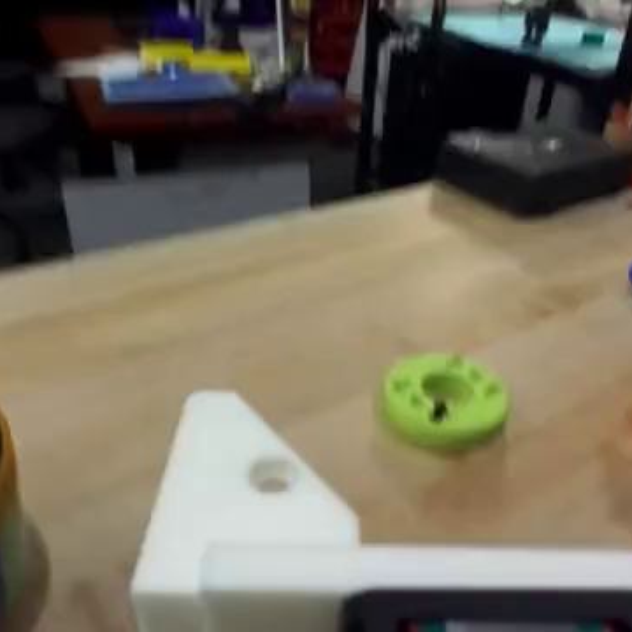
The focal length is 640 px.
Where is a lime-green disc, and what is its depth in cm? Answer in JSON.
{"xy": [445, 397], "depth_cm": 46.3}
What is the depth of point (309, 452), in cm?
41.0
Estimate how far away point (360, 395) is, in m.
0.46
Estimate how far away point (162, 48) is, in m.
1.90
